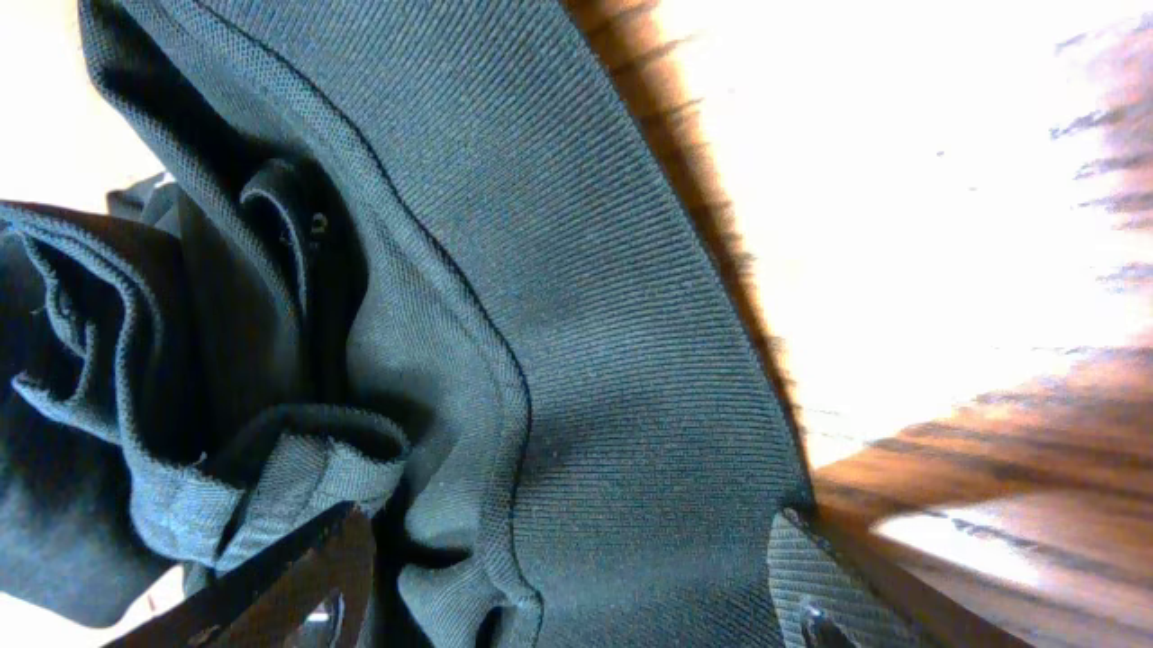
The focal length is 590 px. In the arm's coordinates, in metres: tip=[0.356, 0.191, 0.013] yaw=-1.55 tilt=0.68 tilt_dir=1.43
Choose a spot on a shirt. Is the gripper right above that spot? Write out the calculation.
Shirt: at (595, 449)
Where the gripper would land: (633, 483)
Gap right in the picture ≈ -0.008 m
Gap up in the picture ≈ 0.005 m
Picture right, in the arm's axes = (cos(yaw), sin(yaw)) = (cos(-1.55), sin(-1.55)) = (0.021, -1.000)
Picture up, in the arm's axes = (-sin(yaw), cos(yaw)) = (1.000, 0.021)
Move = gap right * picture right + gap up * picture up = -0.008 * (0.021, -1.000) + 0.005 * (1.000, 0.021) = (0.005, 0.008) m
Target = tip + move = (0.356, 0.191) + (0.005, 0.008) = (0.361, 0.199) m
Distance to move = sqrt(0.005^2 + 0.008^2) = 0.009 m
Lined up (within 0.02 m)? 0.009 < 0.02, so yes
